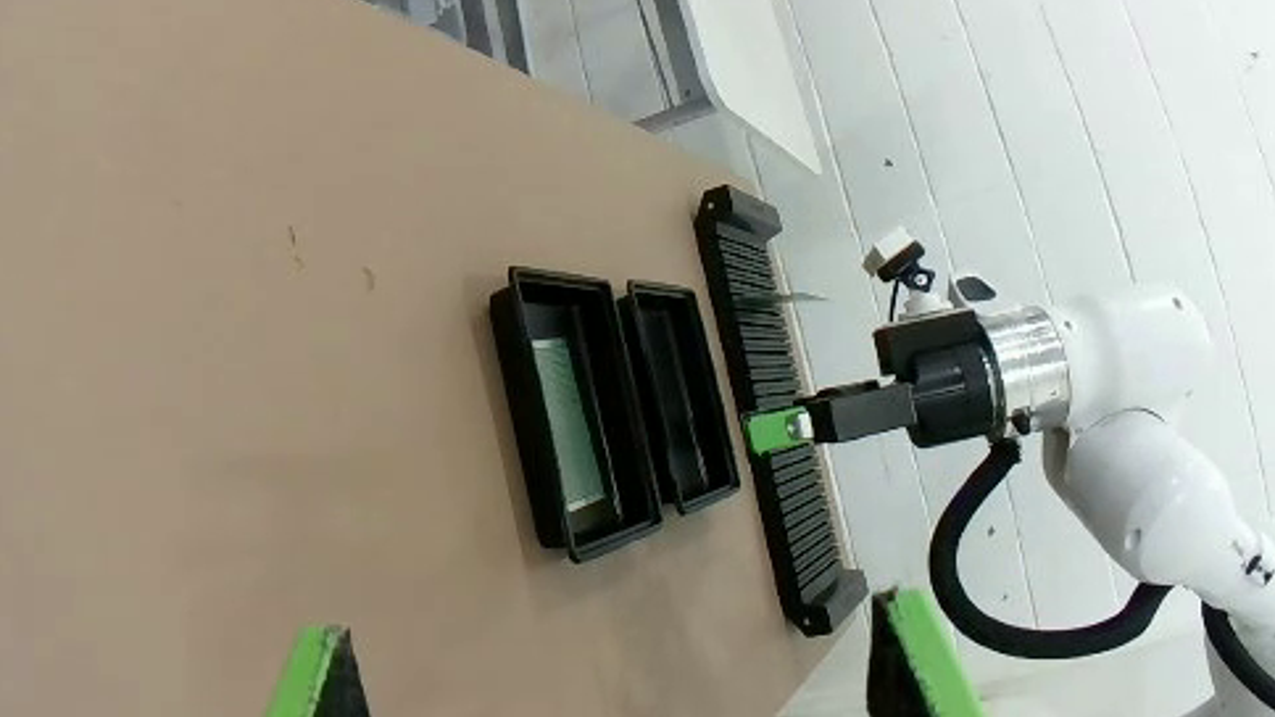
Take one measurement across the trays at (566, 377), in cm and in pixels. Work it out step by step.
Real size ≈ 18.8 cm
Edges: (544, 273), (603, 551)
Size in the image = √((603 - 544)² + (551 - 273)²) = 284 px
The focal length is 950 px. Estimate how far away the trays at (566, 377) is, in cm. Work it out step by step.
Depth = focal length · real size / size in the image = 950 · 18.8 / 284 = 62.9 cm
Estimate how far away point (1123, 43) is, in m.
1.852
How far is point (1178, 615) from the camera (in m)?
1.760
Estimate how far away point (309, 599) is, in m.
0.404
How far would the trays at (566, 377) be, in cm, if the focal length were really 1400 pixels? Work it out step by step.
Depth = focal length · real size / size in the image = 1400 · 18.8 / 284 = 92.7 cm
